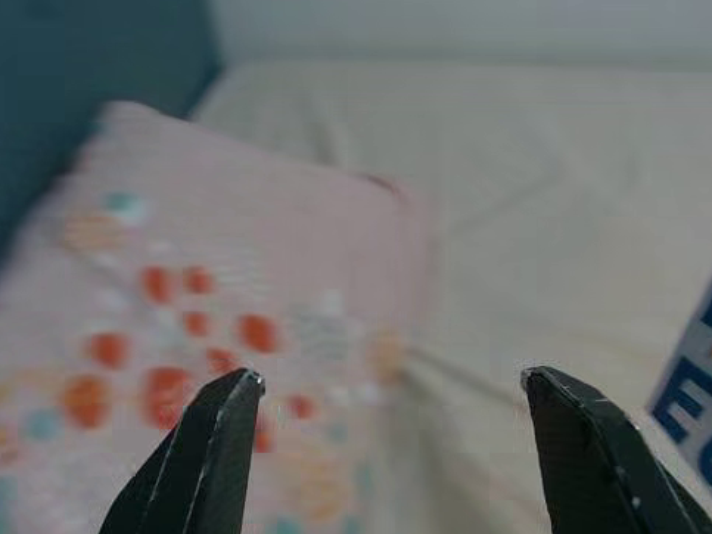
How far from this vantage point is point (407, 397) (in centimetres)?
55.0

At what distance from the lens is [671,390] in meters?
0.335

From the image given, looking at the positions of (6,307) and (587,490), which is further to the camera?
(6,307)

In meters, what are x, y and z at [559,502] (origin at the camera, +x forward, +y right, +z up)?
(0.097, 0.033, -0.038)

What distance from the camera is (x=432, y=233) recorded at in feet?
2.301

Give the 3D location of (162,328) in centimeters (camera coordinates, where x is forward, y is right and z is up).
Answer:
(42.8, -13.8, -4.4)

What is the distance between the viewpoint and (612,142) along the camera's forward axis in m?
0.812

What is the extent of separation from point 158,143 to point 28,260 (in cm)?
18.4

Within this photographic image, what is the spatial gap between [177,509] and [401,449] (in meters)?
0.462

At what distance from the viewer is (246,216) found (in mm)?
538

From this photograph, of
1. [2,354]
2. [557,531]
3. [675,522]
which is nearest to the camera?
[675,522]

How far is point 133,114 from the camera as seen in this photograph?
633 mm

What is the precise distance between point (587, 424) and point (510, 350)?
51.0cm

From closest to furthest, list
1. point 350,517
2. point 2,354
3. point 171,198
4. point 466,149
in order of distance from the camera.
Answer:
point 2,354 < point 350,517 < point 171,198 < point 466,149

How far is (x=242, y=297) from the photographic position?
1.548ft

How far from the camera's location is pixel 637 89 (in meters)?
0.887

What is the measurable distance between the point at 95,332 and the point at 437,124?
58.2cm

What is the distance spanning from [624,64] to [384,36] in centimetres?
37.1

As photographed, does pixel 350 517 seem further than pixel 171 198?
No

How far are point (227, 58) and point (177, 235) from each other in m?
0.614

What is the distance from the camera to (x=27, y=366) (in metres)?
0.379

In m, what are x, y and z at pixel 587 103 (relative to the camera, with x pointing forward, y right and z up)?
(0.868, 0.329, 0.231)

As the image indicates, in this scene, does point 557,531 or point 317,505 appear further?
point 317,505
